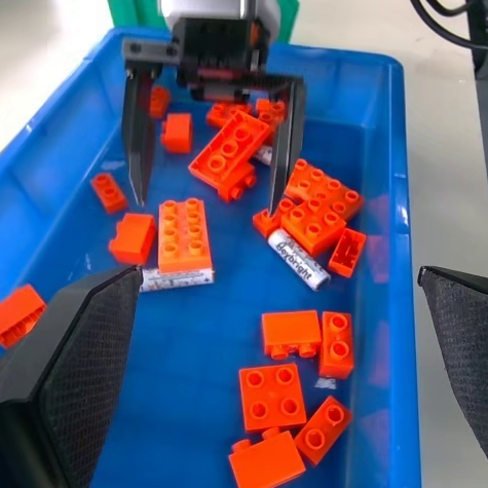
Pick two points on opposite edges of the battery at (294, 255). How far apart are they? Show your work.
True size: about 4.5 cm
Edge pixels: (272, 233), (324, 285)
Apparent size = sqrt((324 - 272)^2 + (285 - 233)^2) = 74 px
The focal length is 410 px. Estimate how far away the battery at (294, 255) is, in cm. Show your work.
Depth = focal length * true size / apparent size = 410 * 4.5 / 74 = 24.9 cm
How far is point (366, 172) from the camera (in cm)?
29.1
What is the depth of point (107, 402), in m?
0.076
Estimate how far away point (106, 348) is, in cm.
7.6
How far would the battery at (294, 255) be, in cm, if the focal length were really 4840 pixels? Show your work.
Depth = focal length * true size / apparent size = 4840 * 4.5 / 74 = 294.3 cm
